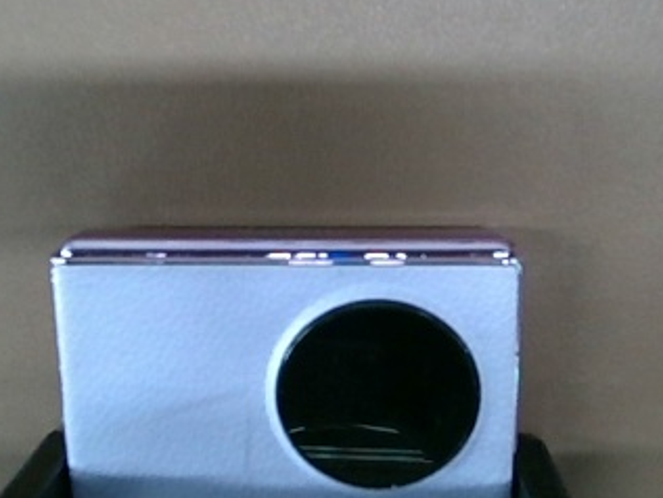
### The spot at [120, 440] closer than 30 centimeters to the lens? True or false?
true

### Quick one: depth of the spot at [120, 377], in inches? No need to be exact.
Somewhere near 5 inches.

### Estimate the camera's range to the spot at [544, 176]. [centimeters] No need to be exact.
Around 13 centimeters.

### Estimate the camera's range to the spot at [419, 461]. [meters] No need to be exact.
Depth: 0.13 meters.

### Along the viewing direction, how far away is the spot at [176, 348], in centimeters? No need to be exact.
13 centimeters or so.

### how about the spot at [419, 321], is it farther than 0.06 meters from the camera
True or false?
true

